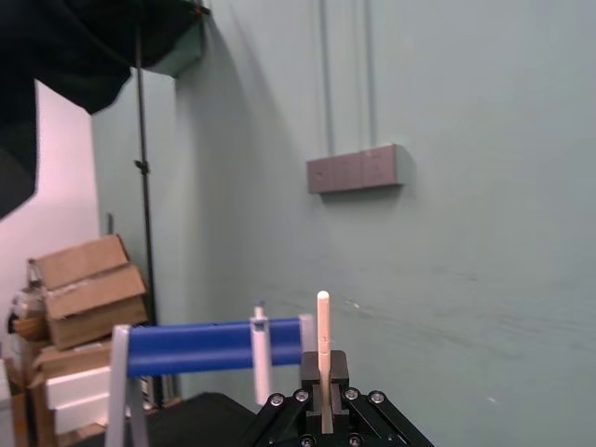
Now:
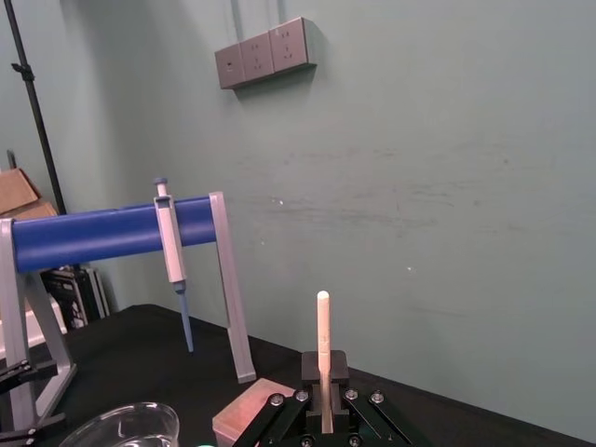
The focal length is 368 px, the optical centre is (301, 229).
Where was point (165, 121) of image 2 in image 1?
[251, 211]
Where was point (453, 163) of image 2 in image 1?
[547, 299]
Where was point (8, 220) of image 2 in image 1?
[127, 326]
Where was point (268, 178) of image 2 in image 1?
[345, 280]
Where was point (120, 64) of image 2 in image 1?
[218, 158]
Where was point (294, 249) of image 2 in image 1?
[366, 354]
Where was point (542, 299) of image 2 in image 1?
out of view
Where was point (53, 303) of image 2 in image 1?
hidden
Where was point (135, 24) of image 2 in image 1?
[237, 127]
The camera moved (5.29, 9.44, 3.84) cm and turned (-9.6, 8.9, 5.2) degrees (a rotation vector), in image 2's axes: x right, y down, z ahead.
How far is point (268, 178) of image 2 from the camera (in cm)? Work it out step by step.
Same point in image 1: (345, 280)
Lens distortion: small
Without the rotation = (345, 280) rotated by (9.6, -8.9, -5.2) degrees = (289, 216)
Parallax in y = 216 - 178 = 38 px
Pixels from centre = 216 - 229 = -13 px
Depth = (focal length * move down - pixels from centre * move ahead) / parallax = (368 * 9.44 - (-13) * 3.84) / 38 = (3473.92 - (-49.92)) / 38 = 3523.84 / 38 = 92.7 cm
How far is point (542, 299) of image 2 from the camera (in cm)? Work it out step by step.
Same point in image 1: out of view, so can't triangulate
Depth ~ 62.0 cm
